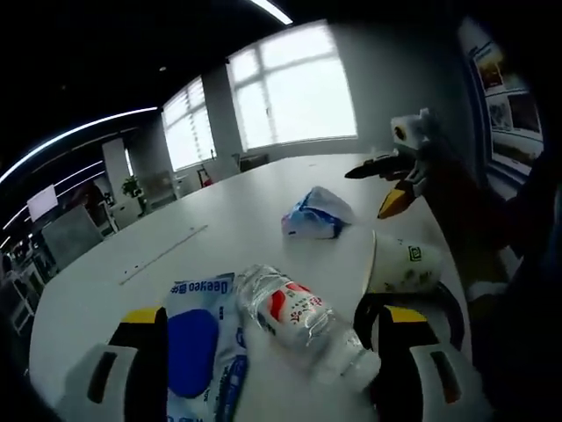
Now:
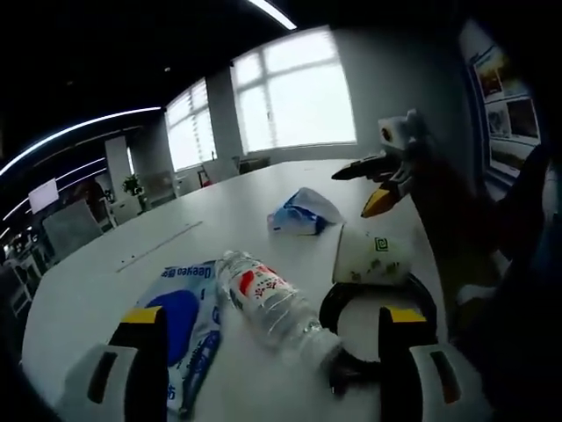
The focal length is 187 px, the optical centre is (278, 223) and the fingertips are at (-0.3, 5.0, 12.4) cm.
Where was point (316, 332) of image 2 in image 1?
[355, 351]
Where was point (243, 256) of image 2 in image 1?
[267, 270]
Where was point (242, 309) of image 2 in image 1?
[275, 334]
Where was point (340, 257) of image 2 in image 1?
[375, 268]
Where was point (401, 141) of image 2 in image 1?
[415, 140]
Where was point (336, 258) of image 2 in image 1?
[372, 269]
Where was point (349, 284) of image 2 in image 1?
[379, 294]
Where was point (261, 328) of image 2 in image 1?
[298, 355]
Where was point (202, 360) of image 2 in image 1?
[231, 390]
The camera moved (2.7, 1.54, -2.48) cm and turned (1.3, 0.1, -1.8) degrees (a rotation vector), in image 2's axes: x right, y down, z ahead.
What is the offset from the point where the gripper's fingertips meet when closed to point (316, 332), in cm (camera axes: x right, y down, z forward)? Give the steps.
In image 1: (355, 351)
Lens distortion: too large to triangulate
Depth ≈ 12.1 cm
Right of the camera ≈ 2.8 cm
Down from the camera ≈ 8.2 cm
Offset = (right, down, depth) - fingertips = (2.8, 8.2, 12.1) - (-0.3, 5.0, 12.4) = (3.1, 3.2, -0.3) cm
Between the fingers? no
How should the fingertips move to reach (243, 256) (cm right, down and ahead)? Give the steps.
In image 1: (267, 270)
Lens distortion: small
With the camera's turn undone = (267, 270) rotated by (-1.3, -0.1, 1.8) degrees = (265, 274)
Shift in x = 265 - 243 = 22 px
Pixels from centre = 265 - 278 = -13 px
Depth = (focal length · move right - pixels from centre · move ahead) / shift = (187 · 2.7 - (-13) · (-2.48)) / 22 = (504.9 - 32.24) / 22 = 472.66 / 22 = 21.5 cm
Right of the camera = (x - centre x) · depth / focal length = (243 - 278) · 21.5 / 187 = -4.0 cm
Down from the camera = (y - centre y) · depth / focal length = (256 - 223) · 21.5 / 187 = 3.8 cm
Offset = (right, down, depth) - fingertips = (-4.0, 3.8, 21.5) - (-0.3, 5.0, 12.4) = (-3.7, -1.2, 9.1) cm
Between the fingers? no
